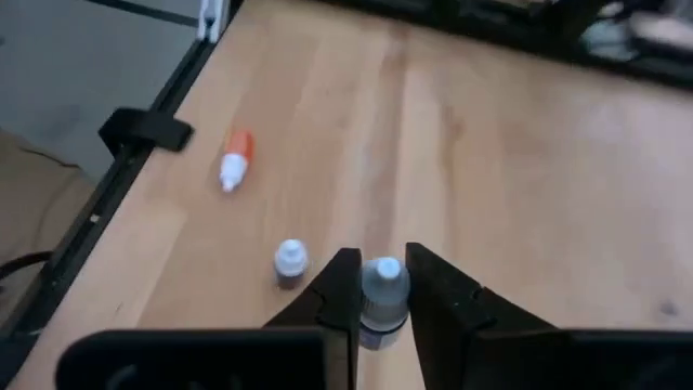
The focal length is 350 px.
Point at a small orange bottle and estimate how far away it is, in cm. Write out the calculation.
Position in the image: (239, 144)
Endpoints: (222, 158), (248, 163)
Span in pixels = √((248 − 222)² + (163 − 158)²) = 26 px
True span ≈ 1.8 cm
Depth = focal length × true span / span in pixels = 350 × 1.8 / 26 = 24.2 cm
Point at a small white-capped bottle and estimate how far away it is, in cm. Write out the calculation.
Position in the image: (292, 254)
Endpoints: (274, 264), (306, 264)
Span in pixels = 306 − 274 = 32 px
True span ≈ 1.8 cm
Depth = focal length × true span / span in pixels = 350 × 1.8 / 32 = 19.7 cm
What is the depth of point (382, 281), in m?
0.091
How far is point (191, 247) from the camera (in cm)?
22.0
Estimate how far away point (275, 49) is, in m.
0.336
